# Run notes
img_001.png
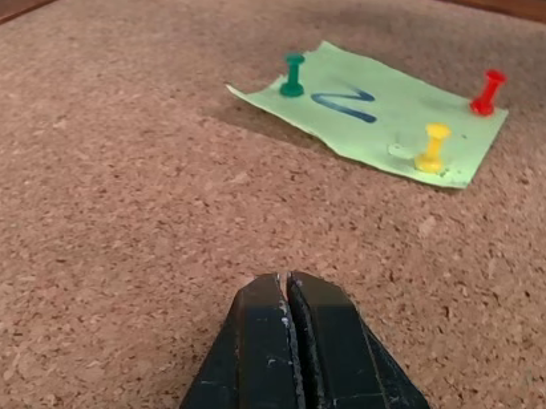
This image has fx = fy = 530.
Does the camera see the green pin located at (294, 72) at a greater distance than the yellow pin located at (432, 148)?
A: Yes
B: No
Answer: A: Yes
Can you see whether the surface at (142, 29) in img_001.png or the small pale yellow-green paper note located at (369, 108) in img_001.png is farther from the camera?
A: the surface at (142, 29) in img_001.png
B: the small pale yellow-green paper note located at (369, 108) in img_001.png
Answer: A: the surface at (142, 29) in img_001.png
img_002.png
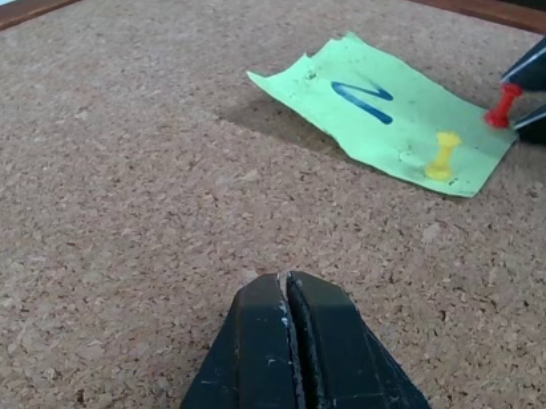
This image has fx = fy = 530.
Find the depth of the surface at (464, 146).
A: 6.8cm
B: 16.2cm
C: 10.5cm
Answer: B: 16.2cm
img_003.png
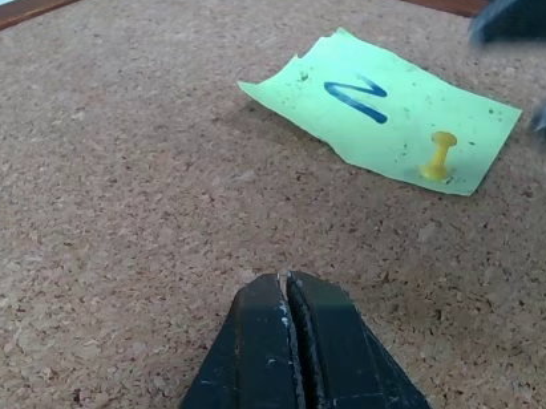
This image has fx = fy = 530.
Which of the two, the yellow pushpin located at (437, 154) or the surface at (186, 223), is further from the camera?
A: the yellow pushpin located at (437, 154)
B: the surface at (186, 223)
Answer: A: the yellow pushpin located at (437, 154)
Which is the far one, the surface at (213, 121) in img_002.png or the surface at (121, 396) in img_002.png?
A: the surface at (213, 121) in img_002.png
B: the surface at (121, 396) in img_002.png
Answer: A: the surface at (213, 121) in img_002.png
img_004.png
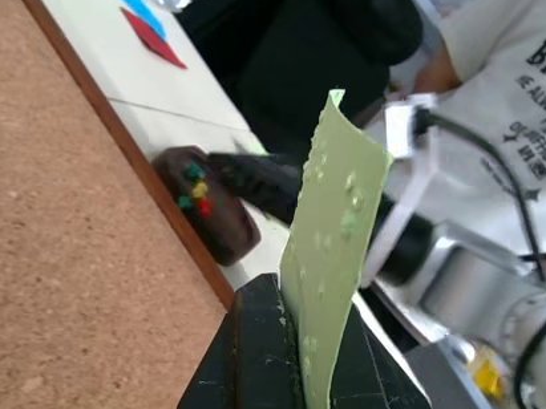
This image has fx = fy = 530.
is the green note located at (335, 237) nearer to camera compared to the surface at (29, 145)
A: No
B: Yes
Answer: B: Yes
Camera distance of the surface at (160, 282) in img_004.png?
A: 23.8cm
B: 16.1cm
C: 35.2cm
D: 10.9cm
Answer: A: 23.8cm
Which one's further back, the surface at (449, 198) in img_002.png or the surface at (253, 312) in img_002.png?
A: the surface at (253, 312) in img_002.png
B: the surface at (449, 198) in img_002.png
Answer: B: the surface at (449, 198) in img_002.png
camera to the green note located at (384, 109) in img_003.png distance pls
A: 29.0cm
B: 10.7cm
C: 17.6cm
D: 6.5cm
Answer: C: 17.6cm
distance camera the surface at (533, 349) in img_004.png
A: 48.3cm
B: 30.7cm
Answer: B: 30.7cm
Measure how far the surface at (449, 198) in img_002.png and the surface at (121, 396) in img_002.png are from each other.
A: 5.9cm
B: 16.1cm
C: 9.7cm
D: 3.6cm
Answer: C: 9.7cm
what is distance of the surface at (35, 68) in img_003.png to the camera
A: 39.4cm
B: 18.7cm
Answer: B: 18.7cm
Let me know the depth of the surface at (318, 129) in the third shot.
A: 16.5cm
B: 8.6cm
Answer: A: 16.5cm
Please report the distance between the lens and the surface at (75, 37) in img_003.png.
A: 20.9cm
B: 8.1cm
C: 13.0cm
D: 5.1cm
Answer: A: 20.9cm
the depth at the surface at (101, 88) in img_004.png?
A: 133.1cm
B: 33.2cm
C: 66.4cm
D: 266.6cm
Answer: B: 33.2cm
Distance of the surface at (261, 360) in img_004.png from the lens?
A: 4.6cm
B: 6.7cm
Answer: B: 6.7cm
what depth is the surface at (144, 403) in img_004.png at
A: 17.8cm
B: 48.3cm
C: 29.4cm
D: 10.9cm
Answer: A: 17.8cm
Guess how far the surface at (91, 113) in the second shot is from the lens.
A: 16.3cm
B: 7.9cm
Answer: A: 16.3cm
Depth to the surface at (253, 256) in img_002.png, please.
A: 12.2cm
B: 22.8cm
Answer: A: 12.2cm
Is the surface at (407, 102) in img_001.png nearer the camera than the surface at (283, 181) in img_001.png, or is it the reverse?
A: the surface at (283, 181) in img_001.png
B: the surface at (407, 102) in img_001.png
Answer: A: the surface at (283, 181) in img_001.png
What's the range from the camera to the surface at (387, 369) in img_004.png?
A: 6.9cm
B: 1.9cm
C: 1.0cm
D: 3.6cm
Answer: A: 6.9cm
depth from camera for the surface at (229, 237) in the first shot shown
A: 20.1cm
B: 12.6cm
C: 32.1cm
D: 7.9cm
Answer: B: 12.6cm
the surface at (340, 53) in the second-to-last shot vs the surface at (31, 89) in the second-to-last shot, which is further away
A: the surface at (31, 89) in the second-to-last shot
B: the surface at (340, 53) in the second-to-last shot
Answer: B: the surface at (340, 53) in the second-to-last shot
